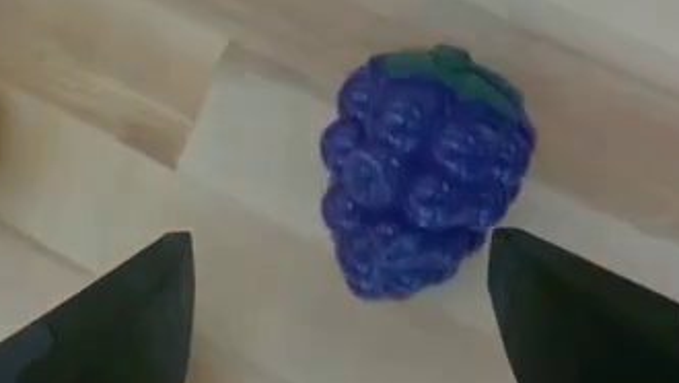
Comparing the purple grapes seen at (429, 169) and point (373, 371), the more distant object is point (373, 371).
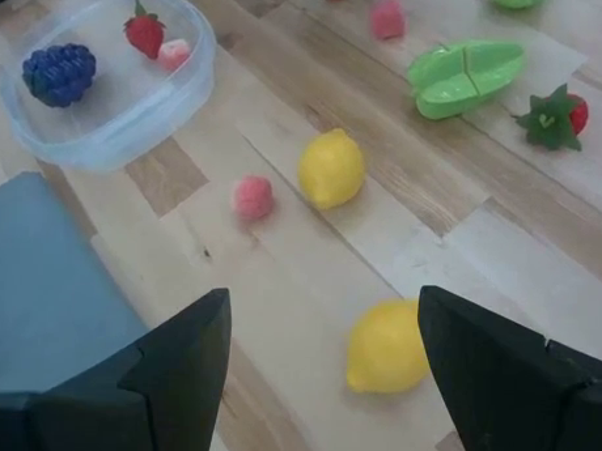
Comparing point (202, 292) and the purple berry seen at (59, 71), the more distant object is the purple berry seen at (59, 71).
